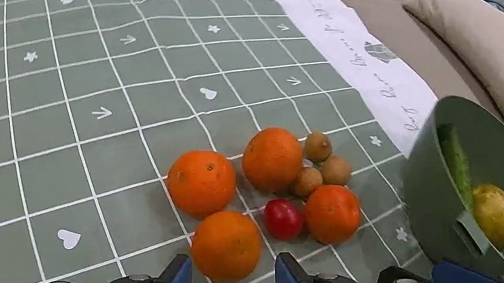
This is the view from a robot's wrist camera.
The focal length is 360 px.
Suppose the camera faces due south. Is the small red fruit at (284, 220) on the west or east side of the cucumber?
east
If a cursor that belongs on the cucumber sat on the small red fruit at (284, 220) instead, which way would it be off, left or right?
left
